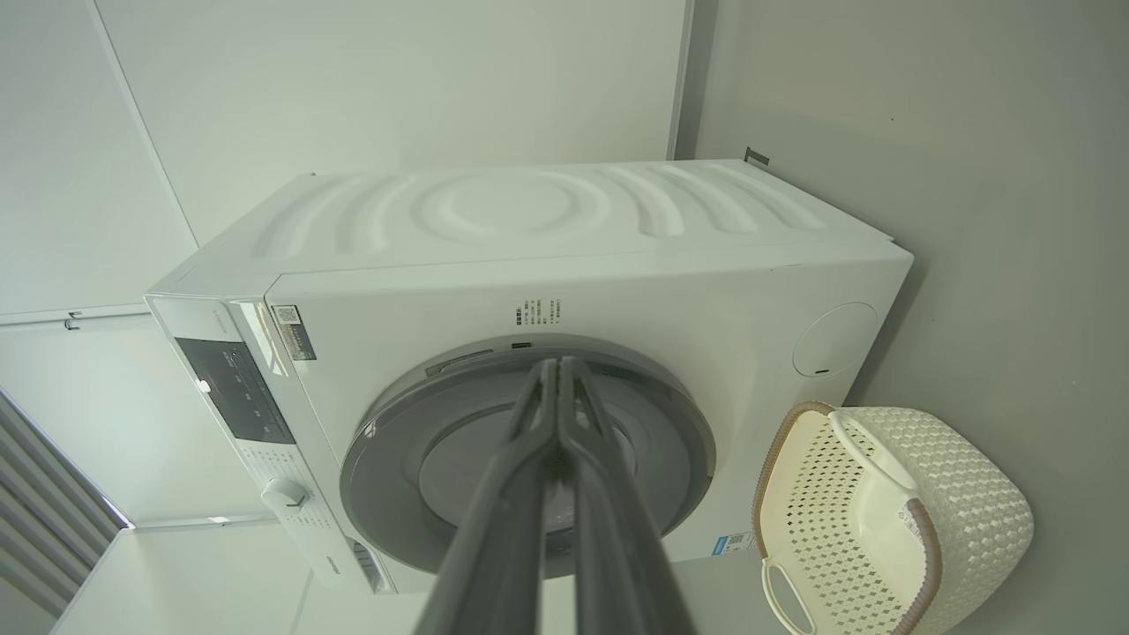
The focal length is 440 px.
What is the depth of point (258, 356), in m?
0.427
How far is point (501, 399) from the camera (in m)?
0.443
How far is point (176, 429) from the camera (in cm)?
112.9
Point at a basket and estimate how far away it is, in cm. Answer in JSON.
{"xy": [970, 511], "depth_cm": 37.6}
